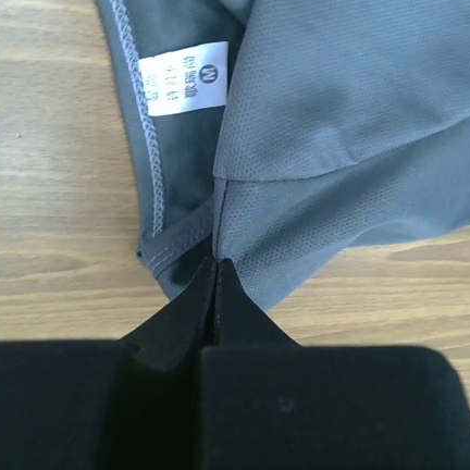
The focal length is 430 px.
(1) Can you estimate how wide the white neck label actually is?
A) 5.3 centimeters
B) 3.0 centimeters
Solution: B)
(2) Compute the depth of the white neck label in camera coordinates.
A) 22.2 centimeters
B) 15.2 centimeters
C) 32.3 centimeters
D) 47.0 centimeters
Solution: B)
